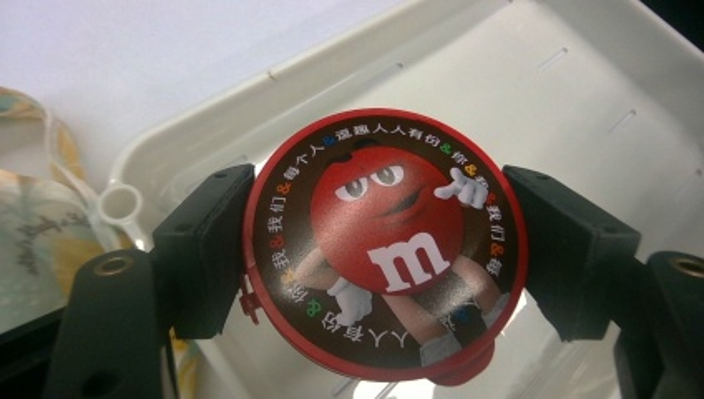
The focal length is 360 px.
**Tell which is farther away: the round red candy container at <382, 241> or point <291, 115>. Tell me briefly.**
Point <291, 115>, I'd say.

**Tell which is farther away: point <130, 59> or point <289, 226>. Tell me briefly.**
Point <130, 59>, I'd say.

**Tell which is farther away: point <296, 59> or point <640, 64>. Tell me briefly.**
Point <640, 64>, I'd say.

